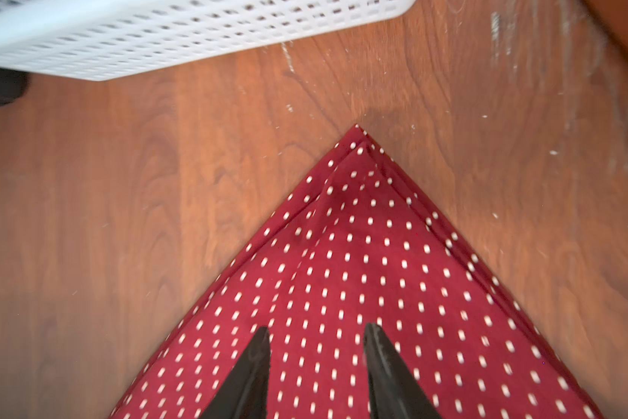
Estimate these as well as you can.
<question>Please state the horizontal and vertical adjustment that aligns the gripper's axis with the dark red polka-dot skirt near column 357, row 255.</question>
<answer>0.021 m to the right and 0.023 m down.</answer>
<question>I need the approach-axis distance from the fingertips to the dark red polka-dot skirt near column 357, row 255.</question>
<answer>Roughly 0.079 m.</answer>
